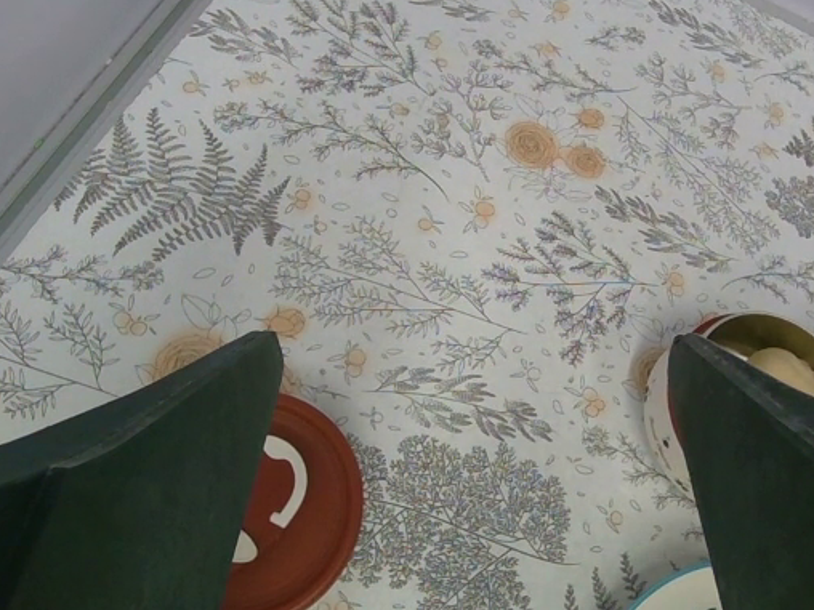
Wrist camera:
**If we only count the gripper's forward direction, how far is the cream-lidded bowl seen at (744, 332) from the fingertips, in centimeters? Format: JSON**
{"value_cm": 14.8}

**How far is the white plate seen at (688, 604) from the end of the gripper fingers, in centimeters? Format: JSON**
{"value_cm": 30.0}

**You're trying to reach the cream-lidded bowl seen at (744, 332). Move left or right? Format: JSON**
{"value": "right"}

